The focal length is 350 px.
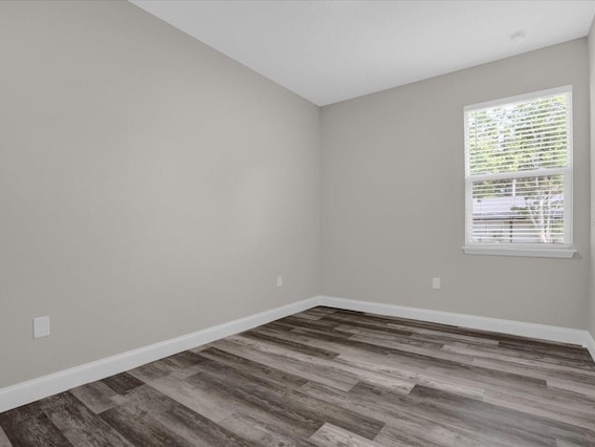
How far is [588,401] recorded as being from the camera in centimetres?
202

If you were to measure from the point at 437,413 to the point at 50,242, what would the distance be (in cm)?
249

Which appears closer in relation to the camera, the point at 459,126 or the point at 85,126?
the point at 85,126

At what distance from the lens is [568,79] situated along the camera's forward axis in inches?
122

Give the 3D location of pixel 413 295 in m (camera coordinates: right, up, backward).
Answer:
(1.31, -0.82, -3.93)

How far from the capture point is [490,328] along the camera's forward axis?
345 cm

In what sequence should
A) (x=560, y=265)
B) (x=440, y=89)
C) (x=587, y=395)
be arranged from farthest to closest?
(x=440, y=89), (x=560, y=265), (x=587, y=395)

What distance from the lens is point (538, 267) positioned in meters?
3.21

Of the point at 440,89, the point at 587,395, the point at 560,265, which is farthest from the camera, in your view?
the point at 440,89

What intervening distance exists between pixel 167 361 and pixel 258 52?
2.85 metres

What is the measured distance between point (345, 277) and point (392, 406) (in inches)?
99.7

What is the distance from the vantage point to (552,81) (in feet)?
10.4

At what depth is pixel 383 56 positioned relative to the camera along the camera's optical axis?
11.0 feet

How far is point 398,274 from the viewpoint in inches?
159

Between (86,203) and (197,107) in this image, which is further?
(197,107)

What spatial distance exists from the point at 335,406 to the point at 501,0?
301 centimetres

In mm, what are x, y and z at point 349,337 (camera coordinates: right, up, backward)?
(492, -1078, -3280)

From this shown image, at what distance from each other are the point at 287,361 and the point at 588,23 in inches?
143

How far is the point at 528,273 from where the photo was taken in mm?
3257

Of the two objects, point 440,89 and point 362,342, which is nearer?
point 362,342

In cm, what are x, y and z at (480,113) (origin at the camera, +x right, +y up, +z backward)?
(188, 113, -357)

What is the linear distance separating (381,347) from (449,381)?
0.73 m

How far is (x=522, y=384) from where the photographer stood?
2255 mm
